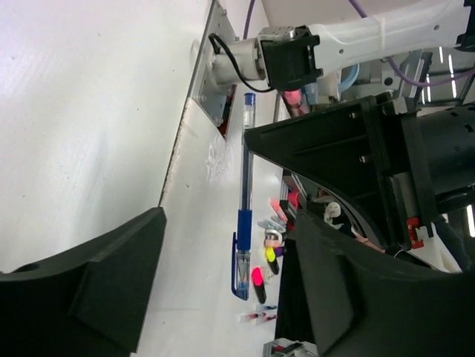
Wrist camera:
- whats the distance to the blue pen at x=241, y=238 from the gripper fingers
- Distance is 0.065 meters.
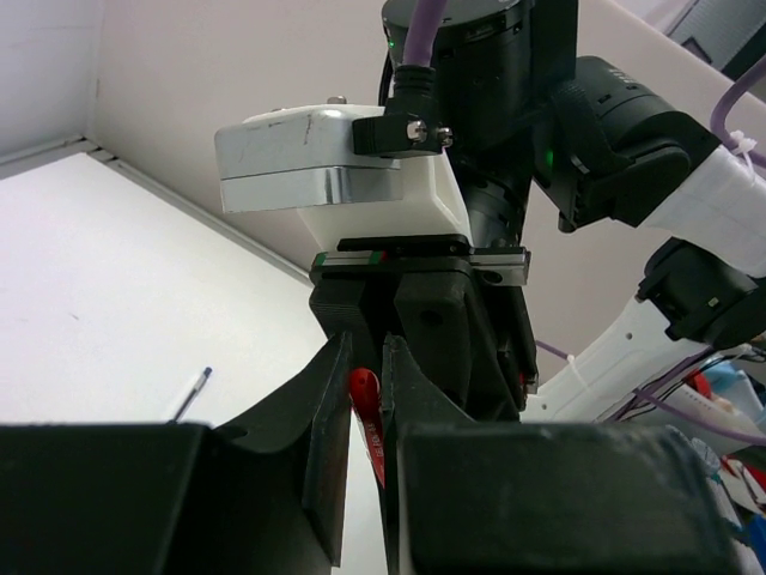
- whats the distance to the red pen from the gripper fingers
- Distance is 0.022 meters.
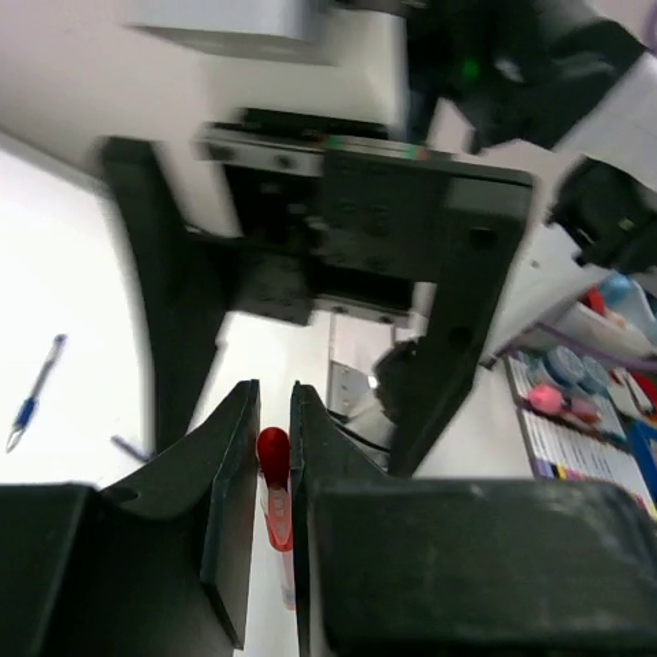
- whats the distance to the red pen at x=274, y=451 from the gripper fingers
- Distance is 0.024 meters.
